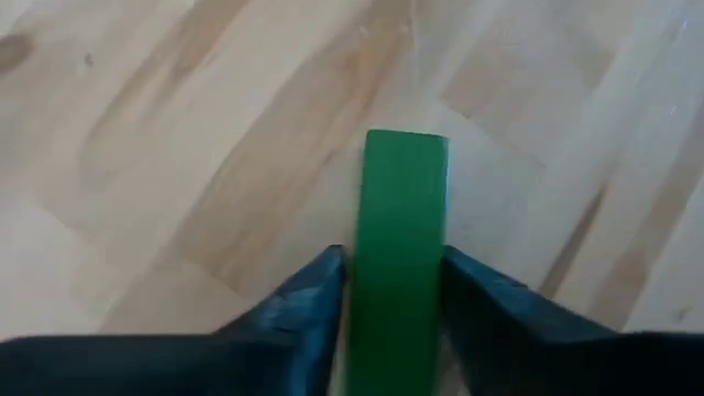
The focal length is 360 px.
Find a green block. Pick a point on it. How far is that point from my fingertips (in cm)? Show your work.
Where the fingertips would meet: at (392, 259), depth ≈ 10.9 cm
Green block: at (392, 342), depth ≈ 9.1 cm
Ahead = object depth - fingertip depth = 9.1 - 10.9 = -1.8 cm
Right of the fingertips ≈ -0.2 cm
Down from the fingertips ≈ 1.8 cm
Straight-line distance = sqrt(ahead^2 + right^2 + down^2) = sqrt((-1.8)^2 + (-0.2)^2 + 1.8^2) = 2.6 cm
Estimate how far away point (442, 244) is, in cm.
9.4
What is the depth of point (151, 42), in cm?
10.4
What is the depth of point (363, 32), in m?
0.106
